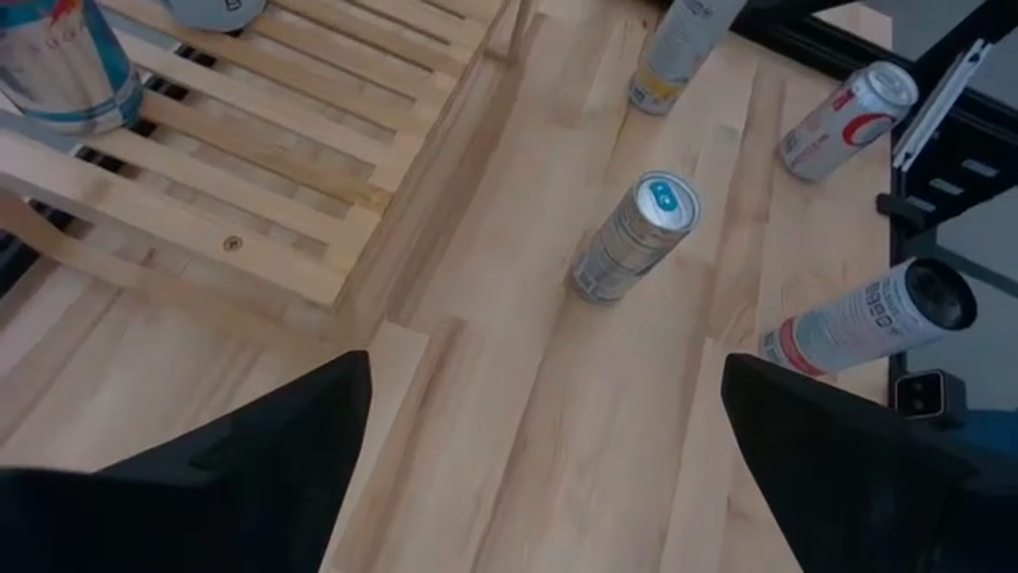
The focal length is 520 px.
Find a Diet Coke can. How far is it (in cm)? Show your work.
Pixel: (875, 97)
Endpoints: (828, 99), (867, 142)
Size in the image = √((867 − 828)² + (142 − 99)²) = 58 px
Physical size ≈ 5.9 cm
Distance from the camera = focal length × physical size / size in the image = 520 × 5.9 / 58 = 52.9 cm
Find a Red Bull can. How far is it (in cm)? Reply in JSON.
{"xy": [69, 78], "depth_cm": 22.2}
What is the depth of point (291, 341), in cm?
39.5
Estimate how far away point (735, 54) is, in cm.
65.3
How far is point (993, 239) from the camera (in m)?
1.958
